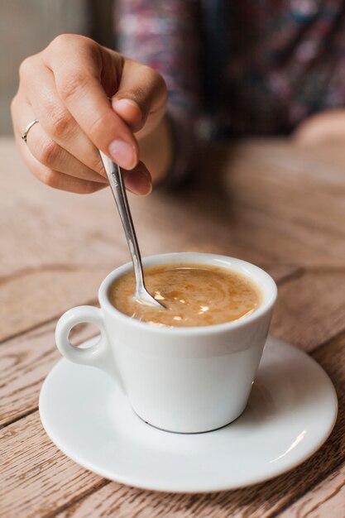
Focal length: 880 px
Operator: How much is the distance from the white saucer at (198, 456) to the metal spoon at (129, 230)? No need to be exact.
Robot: That's roughly 0.12 metres.
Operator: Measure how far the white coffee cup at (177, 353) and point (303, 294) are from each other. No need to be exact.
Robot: ~0.18 metres
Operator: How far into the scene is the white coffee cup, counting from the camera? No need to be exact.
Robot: Looks like 0.41 metres.
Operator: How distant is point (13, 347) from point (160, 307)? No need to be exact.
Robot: About 0.11 metres, straight-line.
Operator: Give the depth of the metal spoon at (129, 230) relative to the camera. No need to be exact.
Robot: 0.46 metres.
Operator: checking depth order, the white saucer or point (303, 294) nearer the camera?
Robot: The white saucer is closer to the camera.
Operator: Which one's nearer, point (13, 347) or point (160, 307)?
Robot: Should be point (160, 307).
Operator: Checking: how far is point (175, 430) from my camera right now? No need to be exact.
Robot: Estimated at 0.44 metres.
